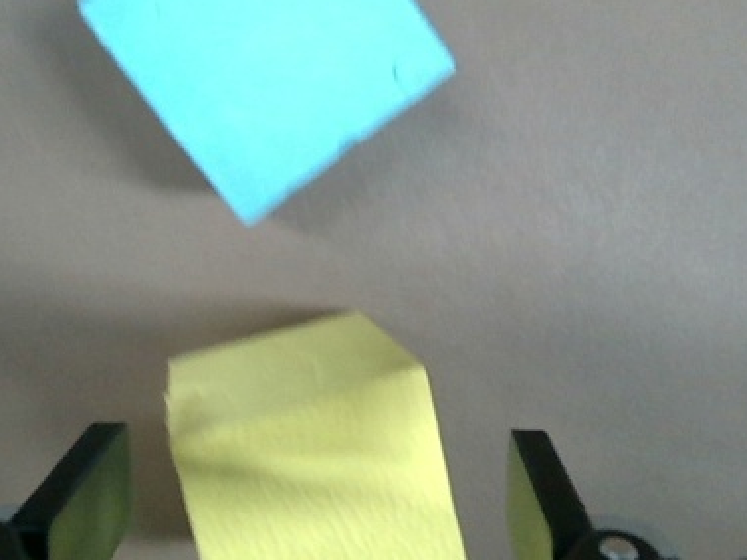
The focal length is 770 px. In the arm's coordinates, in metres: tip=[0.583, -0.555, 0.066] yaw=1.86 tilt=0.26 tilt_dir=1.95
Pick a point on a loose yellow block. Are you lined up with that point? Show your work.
Loose yellow block: pixel (321, 495)
Going straight down, the gripper lands at: (310, 460)
Gap right in the image: about 0.003 m
Gap up in the image: about -0.009 m
Image right, in the arm's axes = (cos(yaw), sin(yaw)) = (cos(1.86), sin(1.86)) = (-0.285, 0.958)
Image up, in the arm's axes = (-sin(yaw), cos(yaw)) = (-0.958, -0.285)
Move = gap right * image right + gap up * image up = 0.003 * (-0.285, 0.958) + (-0.009) * (-0.958, -0.285) = (0.008, 0.005) m
Goal = tip + move = (0.583, -0.555) + (0.008, 0.005) = (0.591, -0.550) m
Length of the move = sqrt(0.008^2 + 0.005^2) = 0.009 m
Lined up (within 0.02 m)? 0.009 < 0.02, so yes
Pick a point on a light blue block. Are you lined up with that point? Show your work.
Light blue block: pixel (268, 32)
Going straight down, the gripper lands at: (310, 460)
Gap right in the image: about -0.007 m
Gap up in the image: about 0.096 m
Image right, in the arm's axes = (cos(yaw), sin(yaw)) = (cos(1.86), sin(1.86)) = (-0.285, 0.958)
Image up, in the arm's axes = (-sin(yaw), cos(yaw)) = (-0.958, -0.285)
Move = gap right * image right + gap up * image up = -0.007 * (-0.285, 0.958) + 0.096 * (-0.958, -0.285) = (-0.090, -0.034) m
Goal = tip + move = (0.583, -0.555) + (-0.090, -0.034) = (0.493, -0.589) m
Length of the move = sqrt((-0.090)^2 + (-0.034)^2) = 0.096 m
Lined up (within 0.02 m)? 0.096 >= 0.02, so no
